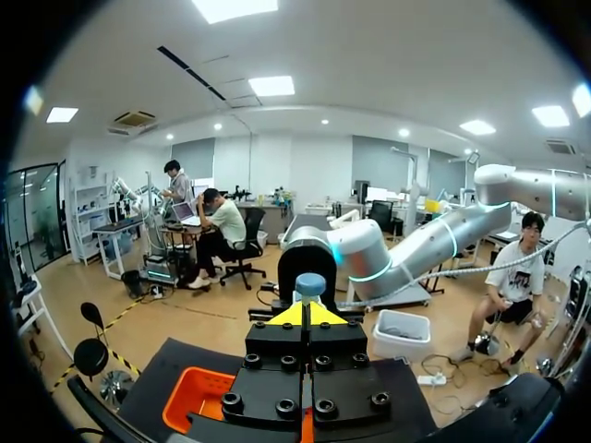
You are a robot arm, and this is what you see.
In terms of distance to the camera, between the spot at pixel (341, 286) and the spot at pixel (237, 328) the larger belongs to the spot at pixel (341, 286).
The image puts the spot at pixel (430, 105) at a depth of 2.14 m.
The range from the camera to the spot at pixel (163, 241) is 2.17 m.
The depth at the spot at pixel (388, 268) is 0.36 m.
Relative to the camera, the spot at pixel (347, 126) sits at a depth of 3.94 m.
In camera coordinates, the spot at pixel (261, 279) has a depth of 2.38 m.
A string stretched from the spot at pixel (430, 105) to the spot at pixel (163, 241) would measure 4.44 m.
